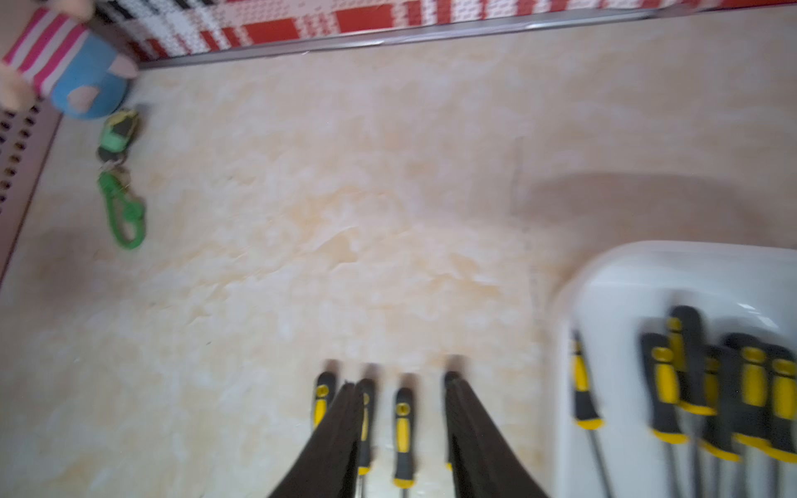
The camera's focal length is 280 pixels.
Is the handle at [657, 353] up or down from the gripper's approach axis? down
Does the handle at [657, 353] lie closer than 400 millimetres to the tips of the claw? yes
